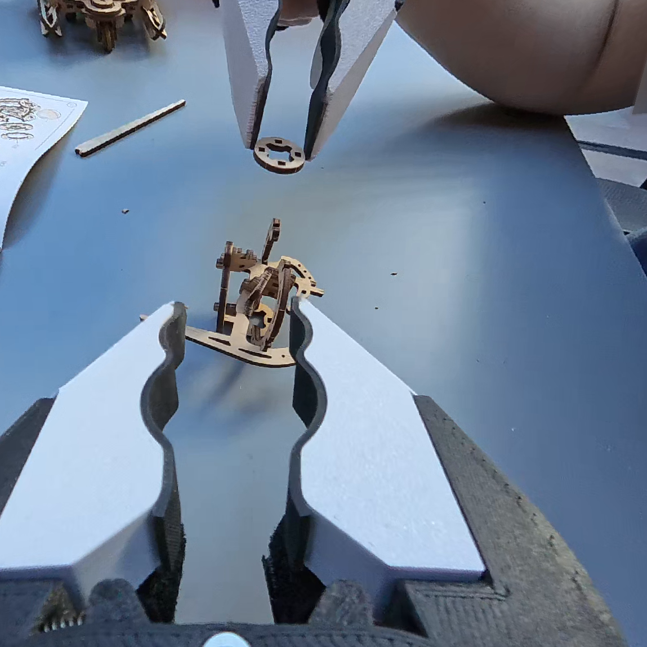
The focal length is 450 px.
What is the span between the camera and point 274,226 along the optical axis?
0.643 feet

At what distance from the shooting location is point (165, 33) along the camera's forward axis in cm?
35.4

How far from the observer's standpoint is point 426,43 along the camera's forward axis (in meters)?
0.371

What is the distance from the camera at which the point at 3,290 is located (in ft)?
0.643

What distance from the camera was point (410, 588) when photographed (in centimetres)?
6.3

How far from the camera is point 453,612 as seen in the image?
0.060 m

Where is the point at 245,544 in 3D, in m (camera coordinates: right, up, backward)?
(-0.031, -0.084, -0.164)

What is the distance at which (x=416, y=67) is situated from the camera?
45.0cm

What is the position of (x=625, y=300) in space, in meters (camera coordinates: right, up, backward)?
(0.173, 0.011, -0.314)

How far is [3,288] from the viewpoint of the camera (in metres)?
0.197

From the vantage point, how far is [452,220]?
1.053ft

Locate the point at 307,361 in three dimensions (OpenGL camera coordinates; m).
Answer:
(-0.005, -0.009, -0.104)
